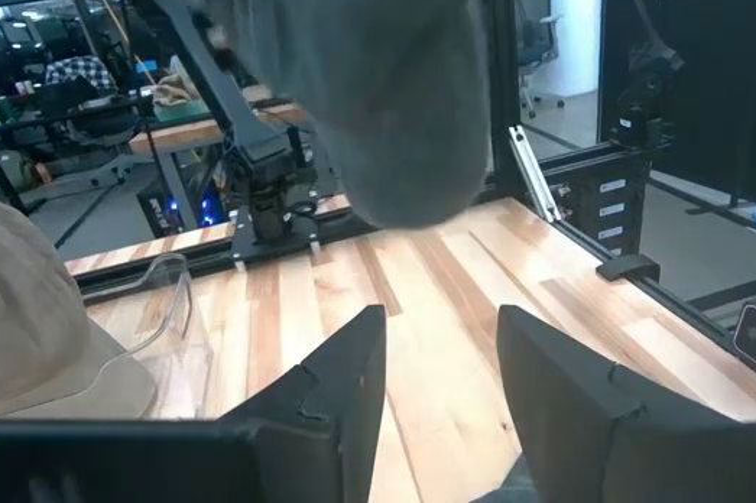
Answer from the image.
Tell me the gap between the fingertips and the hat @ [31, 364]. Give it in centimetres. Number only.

39

